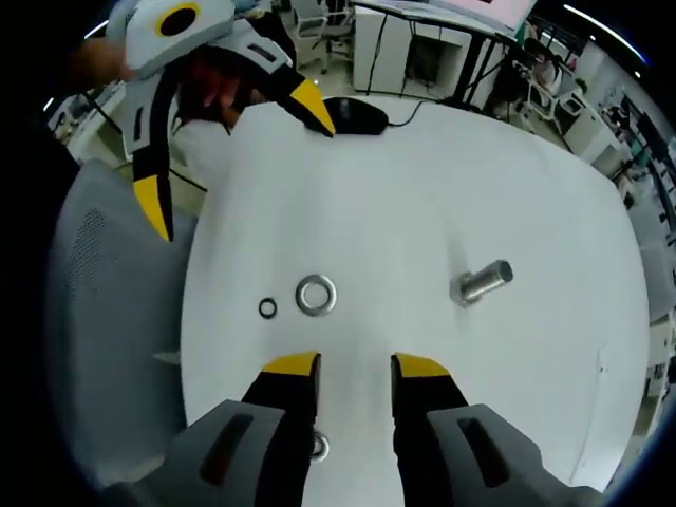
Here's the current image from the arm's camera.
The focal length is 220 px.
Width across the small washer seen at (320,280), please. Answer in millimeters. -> 35 millimeters
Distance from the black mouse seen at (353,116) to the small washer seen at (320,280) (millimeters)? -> 208 millimeters
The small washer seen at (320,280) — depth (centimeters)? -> 19.5 centimeters
